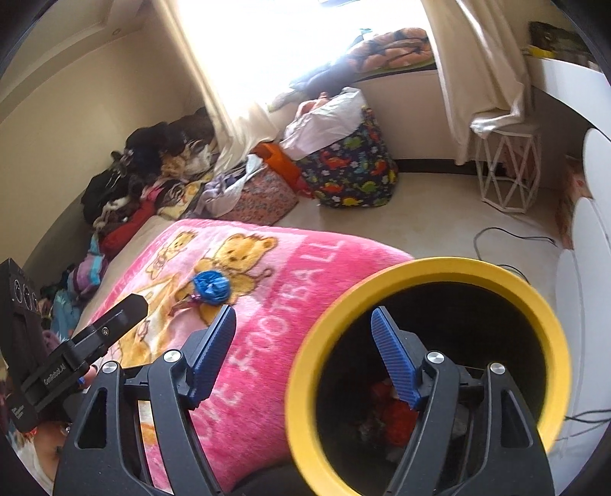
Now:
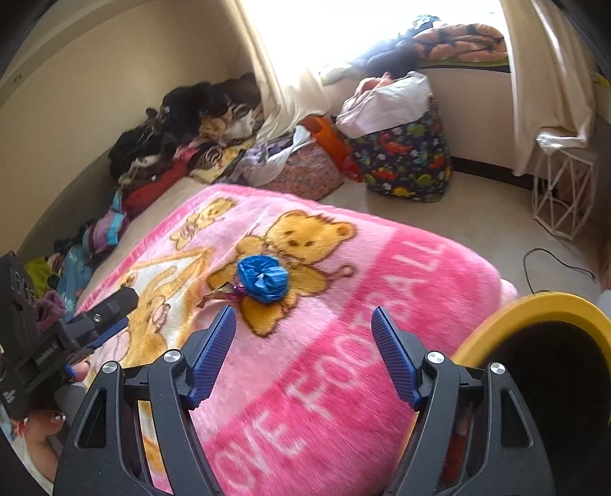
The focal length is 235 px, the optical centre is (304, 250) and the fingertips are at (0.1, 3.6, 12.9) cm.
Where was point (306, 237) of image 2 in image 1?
[242, 253]
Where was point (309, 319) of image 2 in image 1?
[243, 310]
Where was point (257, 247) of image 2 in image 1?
[208, 266]
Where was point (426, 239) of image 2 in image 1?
[329, 239]
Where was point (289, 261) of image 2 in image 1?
[230, 273]
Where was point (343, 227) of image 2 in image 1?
[268, 241]
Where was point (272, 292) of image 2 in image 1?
[218, 295]
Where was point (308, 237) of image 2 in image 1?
[244, 253]
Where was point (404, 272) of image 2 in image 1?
[307, 266]
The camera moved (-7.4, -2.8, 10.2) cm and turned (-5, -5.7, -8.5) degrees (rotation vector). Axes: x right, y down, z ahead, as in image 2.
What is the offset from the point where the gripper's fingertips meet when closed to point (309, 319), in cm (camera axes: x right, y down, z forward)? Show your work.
Same point in image 1: (243, 310)
Lens distortion: too large to triangulate
Depth ≈ 25.6 cm
Right of the camera ≈ 0.6 cm
Down from the camera ≈ 7.8 cm
From the fingertips = (right, down, depth) - fingertips = (0.6, 7.8, 25.6) - (0.1, 3.6, 12.9) = (0.5, 4.2, 12.7) cm
Would the fingertips close on that exact spot? no
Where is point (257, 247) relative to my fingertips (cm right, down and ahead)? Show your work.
Same point in image 1: (208, 266)
Lens distortion: too large to triangulate
Depth ≈ 36.7 cm
Right of the camera = (x - centre x) * depth / focal length = (257 - 304) * 36.7 / 235 = -7.3 cm
Down from the camera = (y - centre y) * depth / focal length = (247 - 250) * 36.7 / 235 = -0.5 cm
From the fingertips = (right, down, depth) - fingertips = (-7.3, -0.5, 36.7) - (0.1, 3.6, 12.9) = (-7.4, -4.1, 23.8) cm
Would the fingertips close on that exact spot? no
